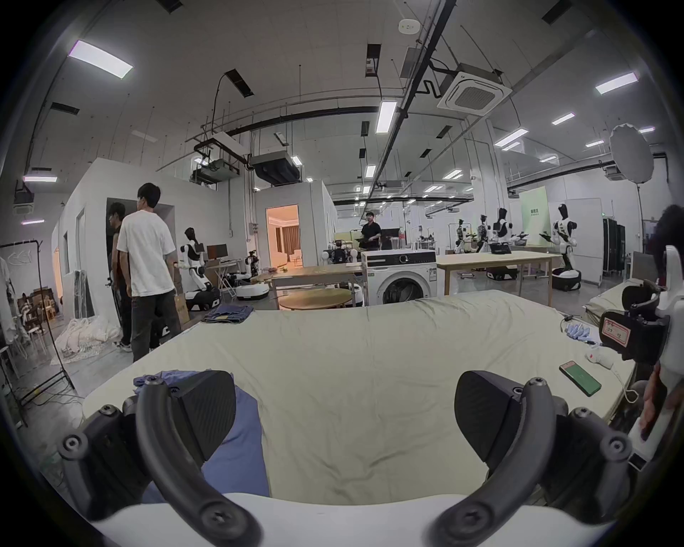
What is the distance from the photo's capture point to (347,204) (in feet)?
26.416

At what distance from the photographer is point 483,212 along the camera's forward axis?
17.800ft

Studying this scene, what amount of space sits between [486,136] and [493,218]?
2998mm

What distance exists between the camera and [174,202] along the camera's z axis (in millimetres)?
3572

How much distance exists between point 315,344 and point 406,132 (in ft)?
27.415

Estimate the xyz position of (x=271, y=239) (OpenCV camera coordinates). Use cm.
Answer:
(-244.3, -121.5, 670.4)

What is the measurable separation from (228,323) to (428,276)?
1471mm

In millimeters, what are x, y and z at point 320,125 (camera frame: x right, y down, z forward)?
(-754, -5088, 5722)

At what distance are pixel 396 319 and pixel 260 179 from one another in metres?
7.124

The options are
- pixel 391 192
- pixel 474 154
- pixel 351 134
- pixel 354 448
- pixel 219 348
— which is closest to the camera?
pixel 354 448

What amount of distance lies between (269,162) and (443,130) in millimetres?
6492

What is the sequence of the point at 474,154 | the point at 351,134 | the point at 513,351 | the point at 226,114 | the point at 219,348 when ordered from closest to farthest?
the point at 513,351 < the point at 219,348 < the point at 226,114 < the point at 474,154 < the point at 351,134

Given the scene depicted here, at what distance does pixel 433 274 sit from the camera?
1.556 m

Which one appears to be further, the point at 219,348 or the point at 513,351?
the point at 219,348

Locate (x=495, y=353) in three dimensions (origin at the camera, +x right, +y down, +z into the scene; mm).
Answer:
(502, 260, 509)

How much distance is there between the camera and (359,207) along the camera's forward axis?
26.473 feet

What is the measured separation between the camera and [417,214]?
7.640 meters

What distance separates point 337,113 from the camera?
3.326 meters

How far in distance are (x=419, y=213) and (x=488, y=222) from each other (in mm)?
2934

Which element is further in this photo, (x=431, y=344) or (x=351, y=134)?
(x=351, y=134)

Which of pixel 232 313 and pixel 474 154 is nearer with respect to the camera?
pixel 232 313

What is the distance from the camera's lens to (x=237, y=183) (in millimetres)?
5452

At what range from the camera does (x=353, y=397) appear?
0.448m
